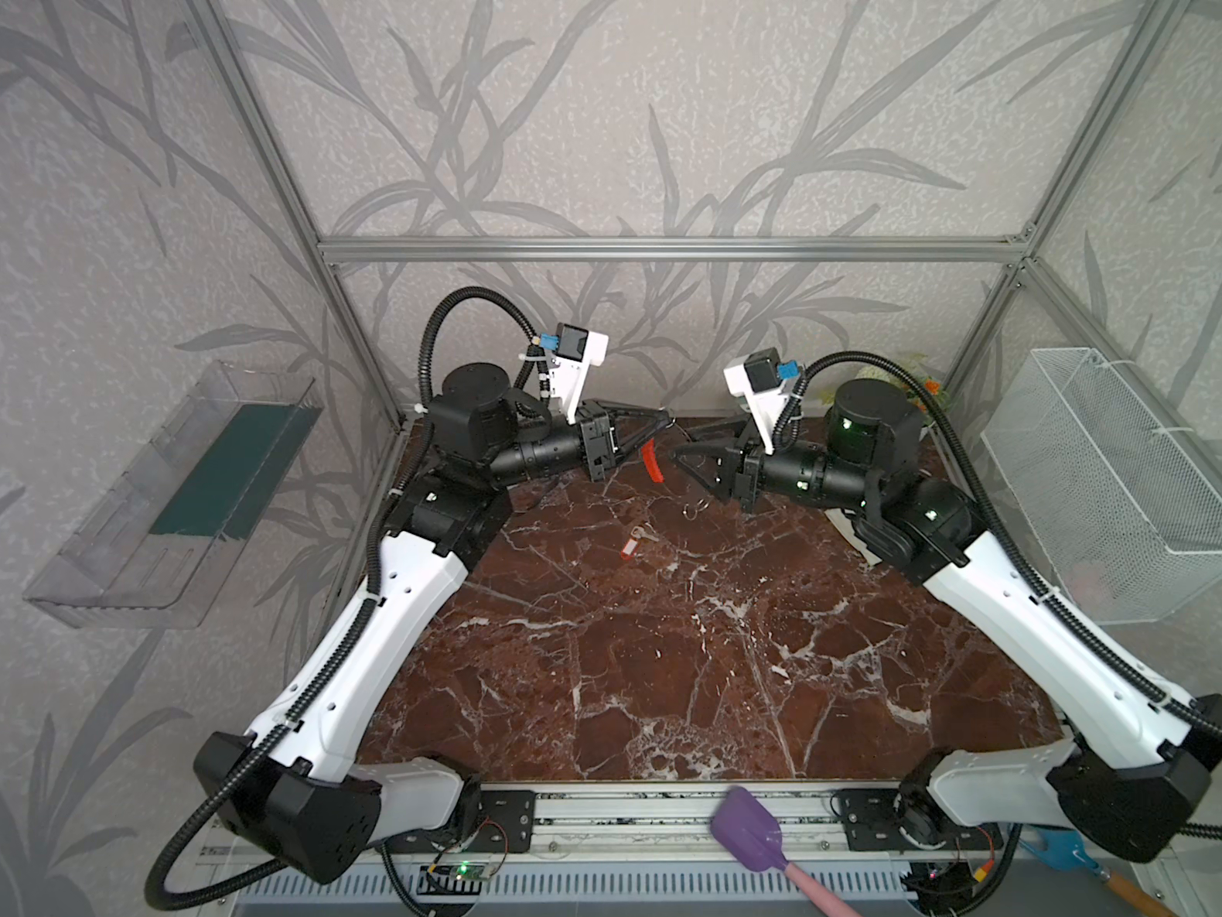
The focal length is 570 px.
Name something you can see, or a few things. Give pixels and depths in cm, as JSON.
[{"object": "key with red tag", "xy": [637, 534], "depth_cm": 105.0}, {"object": "white wire mesh basket", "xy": [1139, 547], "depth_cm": 63.1}, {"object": "purple pink toy shovel", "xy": [742, 827], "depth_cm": 73.6}]
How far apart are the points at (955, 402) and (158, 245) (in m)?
1.36
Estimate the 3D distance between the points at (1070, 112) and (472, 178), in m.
0.90
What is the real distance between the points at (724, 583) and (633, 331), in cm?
51.3
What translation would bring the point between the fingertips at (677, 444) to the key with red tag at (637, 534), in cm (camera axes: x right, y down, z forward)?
-4.6, 14.9, 44.2
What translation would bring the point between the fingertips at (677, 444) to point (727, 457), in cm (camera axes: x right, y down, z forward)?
4.4, 1.5, -6.4
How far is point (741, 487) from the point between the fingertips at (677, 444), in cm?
10.0
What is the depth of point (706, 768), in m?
0.80
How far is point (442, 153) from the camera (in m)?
0.87
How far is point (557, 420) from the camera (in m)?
0.56
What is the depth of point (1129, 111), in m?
0.79
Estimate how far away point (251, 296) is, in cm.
83.9
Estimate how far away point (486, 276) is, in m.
1.03
